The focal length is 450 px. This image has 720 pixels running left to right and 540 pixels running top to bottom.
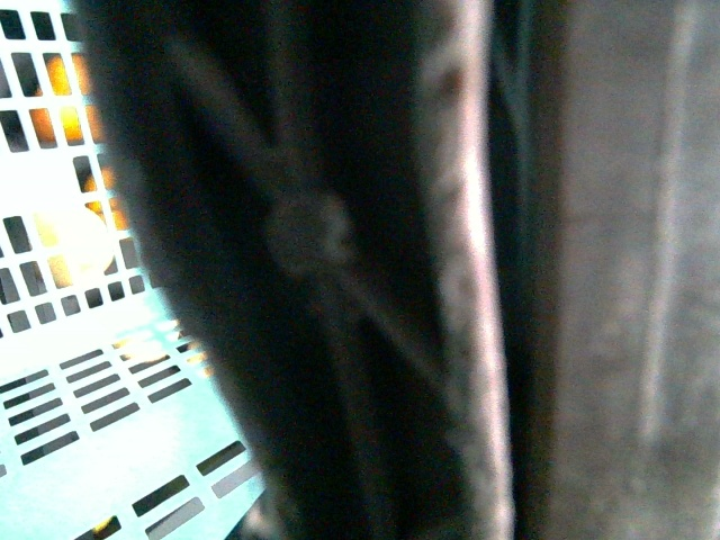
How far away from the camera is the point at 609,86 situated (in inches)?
2.21

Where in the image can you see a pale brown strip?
[461,281]
